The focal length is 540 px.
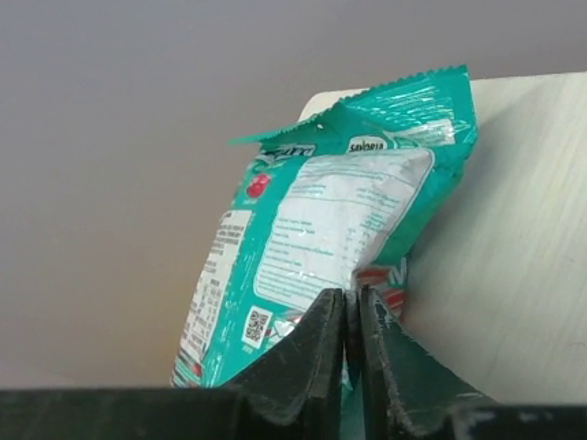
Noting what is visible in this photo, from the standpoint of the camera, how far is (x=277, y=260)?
167 mm

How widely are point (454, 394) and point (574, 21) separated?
27.0cm

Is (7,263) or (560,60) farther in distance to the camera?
(7,263)

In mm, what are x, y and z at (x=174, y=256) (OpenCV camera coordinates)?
(-106, 33, 499)

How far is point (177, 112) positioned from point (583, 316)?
11.62 inches

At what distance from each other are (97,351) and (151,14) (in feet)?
1.664

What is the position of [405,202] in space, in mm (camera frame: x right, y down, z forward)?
(30, -4, 140)

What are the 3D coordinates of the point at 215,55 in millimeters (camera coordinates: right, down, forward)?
(-44, -94, 318)

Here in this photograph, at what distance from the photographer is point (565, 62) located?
0.295 metres

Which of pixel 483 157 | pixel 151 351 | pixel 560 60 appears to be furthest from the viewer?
pixel 151 351

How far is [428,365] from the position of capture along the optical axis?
0.291ft

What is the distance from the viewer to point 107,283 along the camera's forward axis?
55.0cm

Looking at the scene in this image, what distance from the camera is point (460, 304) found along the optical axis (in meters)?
0.146

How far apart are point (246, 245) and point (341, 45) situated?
160mm

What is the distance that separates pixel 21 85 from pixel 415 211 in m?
0.309

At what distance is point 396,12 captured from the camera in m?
0.281

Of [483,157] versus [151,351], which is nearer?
[483,157]

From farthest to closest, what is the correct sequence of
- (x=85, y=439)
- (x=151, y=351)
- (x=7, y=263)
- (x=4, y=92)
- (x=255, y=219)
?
1. (x=151, y=351)
2. (x=7, y=263)
3. (x=4, y=92)
4. (x=255, y=219)
5. (x=85, y=439)

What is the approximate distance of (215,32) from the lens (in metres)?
0.307

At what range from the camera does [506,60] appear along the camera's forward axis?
299mm

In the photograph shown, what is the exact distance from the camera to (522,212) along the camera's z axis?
14.1 cm

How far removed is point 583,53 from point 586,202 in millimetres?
208

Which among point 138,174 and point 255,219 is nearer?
point 255,219
